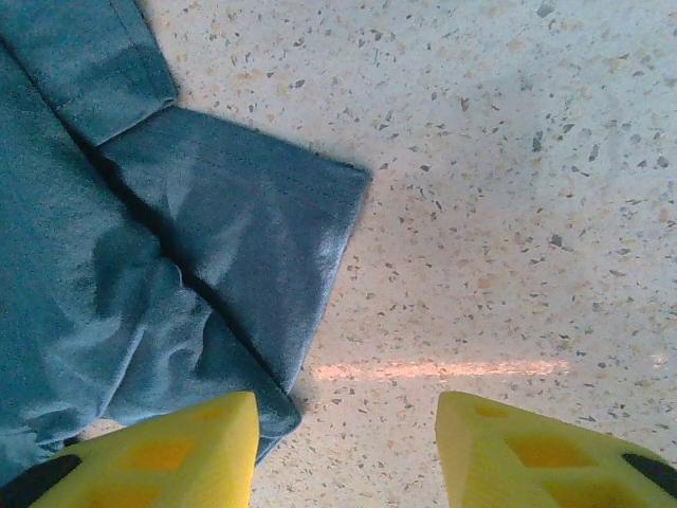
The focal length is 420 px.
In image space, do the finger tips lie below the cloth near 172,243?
yes
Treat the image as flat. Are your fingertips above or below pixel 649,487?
above
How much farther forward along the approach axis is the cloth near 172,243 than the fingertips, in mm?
approximately 86 mm
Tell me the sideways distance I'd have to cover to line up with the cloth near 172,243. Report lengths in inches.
2.8 in to the left
